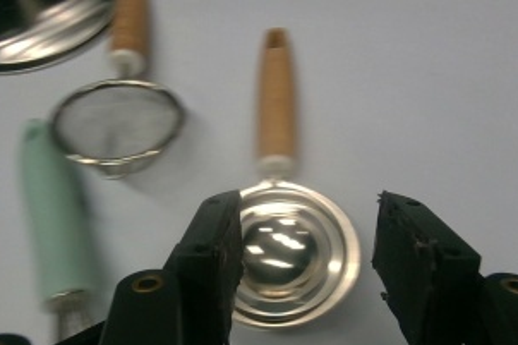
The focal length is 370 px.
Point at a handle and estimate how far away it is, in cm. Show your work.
Location: (277, 103)
Edge pixels: (259, 102), (294, 102)
Apparent size = 294 - 259 = 35 px
Real size ≈ 2.0 cm
Depth = focal length × real size / apparent size = 370 × 2.0 / 35 = 21.1 cm
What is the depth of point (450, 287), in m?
0.072
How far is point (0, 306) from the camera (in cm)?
18.0
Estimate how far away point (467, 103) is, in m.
0.232
